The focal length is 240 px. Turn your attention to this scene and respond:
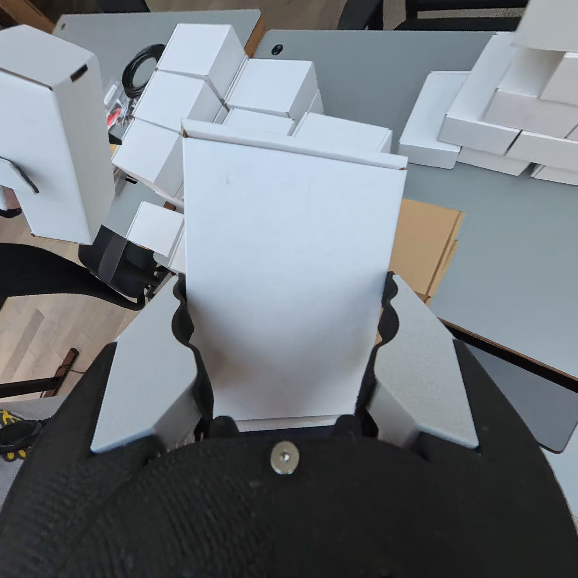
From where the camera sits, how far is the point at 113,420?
0.061m

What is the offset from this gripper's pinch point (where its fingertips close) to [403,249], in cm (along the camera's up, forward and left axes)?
(3.3, 12.9, -13.5)

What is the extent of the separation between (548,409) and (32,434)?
0.712 meters

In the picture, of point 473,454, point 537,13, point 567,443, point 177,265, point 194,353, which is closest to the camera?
point 473,454

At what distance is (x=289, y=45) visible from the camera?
67.3cm

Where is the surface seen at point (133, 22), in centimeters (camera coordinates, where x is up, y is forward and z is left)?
(100.0, 91.0, 58.4)

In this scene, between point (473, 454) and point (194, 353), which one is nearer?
point (473, 454)

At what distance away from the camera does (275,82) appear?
1.510 ft

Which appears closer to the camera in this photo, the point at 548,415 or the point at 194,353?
the point at 194,353

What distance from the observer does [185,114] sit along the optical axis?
1.482 ft

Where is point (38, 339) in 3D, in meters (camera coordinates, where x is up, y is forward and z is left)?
(-0.422, 2.028, 2.096)

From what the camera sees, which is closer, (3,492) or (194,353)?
(194,353)

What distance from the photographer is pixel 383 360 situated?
3.00 inches

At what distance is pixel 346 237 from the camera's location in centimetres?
11.7

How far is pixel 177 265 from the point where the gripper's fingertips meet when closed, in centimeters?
45.9

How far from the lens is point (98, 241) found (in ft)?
3.722

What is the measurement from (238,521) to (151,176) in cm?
54.2

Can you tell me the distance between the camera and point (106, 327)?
1.780 meters

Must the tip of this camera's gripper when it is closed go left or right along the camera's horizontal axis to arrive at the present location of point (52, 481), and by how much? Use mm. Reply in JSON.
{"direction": "left", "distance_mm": 47}

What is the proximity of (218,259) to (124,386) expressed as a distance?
61mm

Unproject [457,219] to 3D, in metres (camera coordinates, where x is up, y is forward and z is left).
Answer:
(0.077, 0.270, -0.188)

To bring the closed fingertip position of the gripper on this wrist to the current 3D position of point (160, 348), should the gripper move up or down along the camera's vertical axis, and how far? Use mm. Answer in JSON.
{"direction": "down", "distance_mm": 33}

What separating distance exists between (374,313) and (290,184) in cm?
8.3

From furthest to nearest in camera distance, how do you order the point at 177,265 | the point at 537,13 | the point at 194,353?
1. the point at 177,265
2. the point at 537,13
3. the point at 194,353

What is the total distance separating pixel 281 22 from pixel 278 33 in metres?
1.545

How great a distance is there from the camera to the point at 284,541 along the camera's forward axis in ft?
0.131

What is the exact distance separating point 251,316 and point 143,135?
554mm
